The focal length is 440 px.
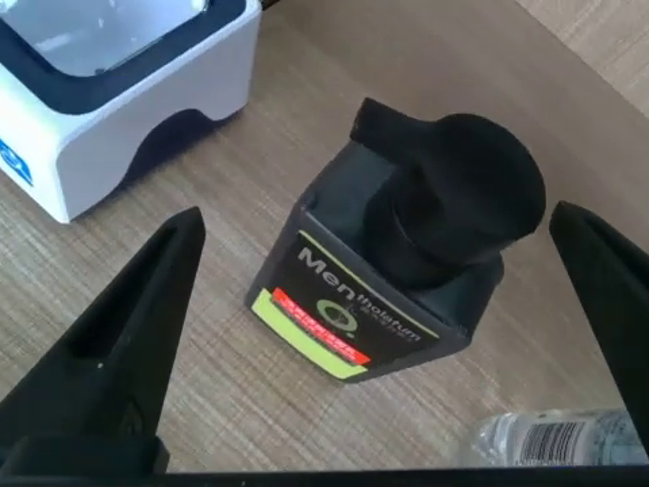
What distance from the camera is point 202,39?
0.174 m

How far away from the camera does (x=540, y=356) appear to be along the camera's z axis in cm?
25.6

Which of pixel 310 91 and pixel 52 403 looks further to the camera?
pixel 310 91

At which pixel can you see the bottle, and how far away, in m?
[403, 250], 0.112 m

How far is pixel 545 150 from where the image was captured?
33.2cm

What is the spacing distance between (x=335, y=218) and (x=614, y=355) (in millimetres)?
74

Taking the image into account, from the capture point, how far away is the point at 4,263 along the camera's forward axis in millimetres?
186

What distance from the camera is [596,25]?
0.364m

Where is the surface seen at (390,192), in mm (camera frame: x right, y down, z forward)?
(17, -13, 112)

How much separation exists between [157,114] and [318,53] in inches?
5.79

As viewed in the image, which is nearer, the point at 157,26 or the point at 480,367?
the point at 157,26

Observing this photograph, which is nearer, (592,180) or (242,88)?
(242,88)

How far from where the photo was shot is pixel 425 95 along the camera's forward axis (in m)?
0.311

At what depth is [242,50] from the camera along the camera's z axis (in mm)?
195

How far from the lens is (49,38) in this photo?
0.166 meters

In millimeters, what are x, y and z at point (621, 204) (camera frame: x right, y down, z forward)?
(233, -30, 335)

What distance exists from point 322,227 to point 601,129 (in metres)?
0.348

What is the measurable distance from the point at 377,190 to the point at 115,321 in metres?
0.074
